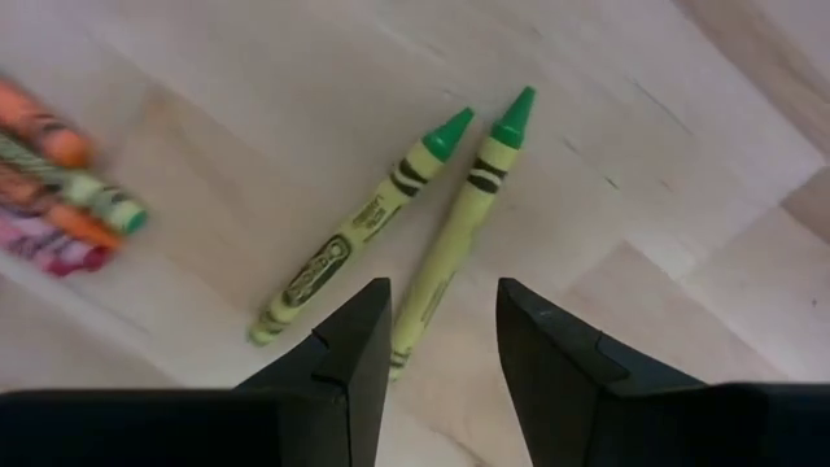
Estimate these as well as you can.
which is closer to the gripper fingertips, the yellow-green crayon at (x=502, y=144) or the orange crayon at (x=30, y=122)?

the yellow-green crayon

From the gripper's fingertips, is the green crayon at (x=84, y=192) at most 8 in away in a straight line? Write 1 for yes and 0 for no.

1

